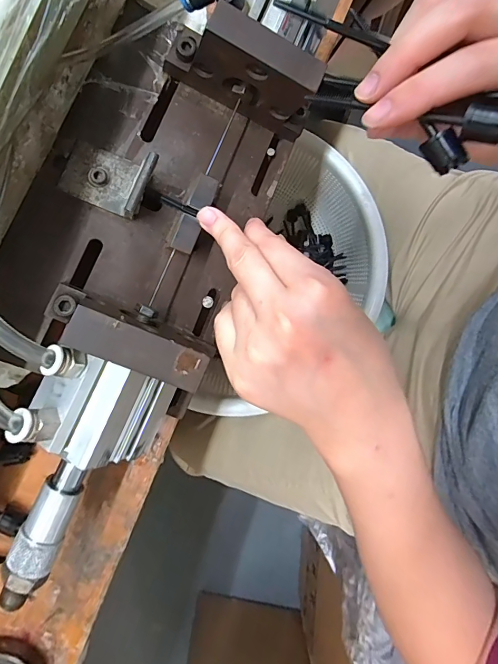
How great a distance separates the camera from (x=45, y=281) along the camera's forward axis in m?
0.246

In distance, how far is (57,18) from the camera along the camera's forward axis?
15.3cm

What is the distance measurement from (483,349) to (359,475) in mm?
216

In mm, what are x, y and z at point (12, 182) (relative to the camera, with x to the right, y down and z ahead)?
(-153, -99, 236)

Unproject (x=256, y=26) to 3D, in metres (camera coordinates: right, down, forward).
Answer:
(0.004, -0.168, 0.182)

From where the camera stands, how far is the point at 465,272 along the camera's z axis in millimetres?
411

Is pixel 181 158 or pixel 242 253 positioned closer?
pixel 242 253

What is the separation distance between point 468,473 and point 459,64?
1.054 ft

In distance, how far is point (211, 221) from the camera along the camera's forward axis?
226 millimetres

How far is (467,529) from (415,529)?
0.205 m

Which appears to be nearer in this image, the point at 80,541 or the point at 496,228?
the point at 80,541

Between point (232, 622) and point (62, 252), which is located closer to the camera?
point (62, 252)

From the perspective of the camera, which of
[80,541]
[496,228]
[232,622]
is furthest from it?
[232,622]

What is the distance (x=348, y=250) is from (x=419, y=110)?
0.400 m

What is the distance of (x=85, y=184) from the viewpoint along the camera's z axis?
0.231 m

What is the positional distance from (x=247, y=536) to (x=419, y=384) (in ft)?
2.653

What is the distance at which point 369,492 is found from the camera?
0.739 feet

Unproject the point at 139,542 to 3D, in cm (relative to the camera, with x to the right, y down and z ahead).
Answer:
(-25.1, 44.4, 104.7)

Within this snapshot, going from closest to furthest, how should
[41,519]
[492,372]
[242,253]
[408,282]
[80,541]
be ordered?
[242,253] → [41,519] → [80,541] → [492,372] → [408,282]

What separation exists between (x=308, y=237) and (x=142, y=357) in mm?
430

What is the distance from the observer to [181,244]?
0.761ft

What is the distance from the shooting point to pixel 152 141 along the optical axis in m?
0.242

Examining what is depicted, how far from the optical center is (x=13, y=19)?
140 millimetres
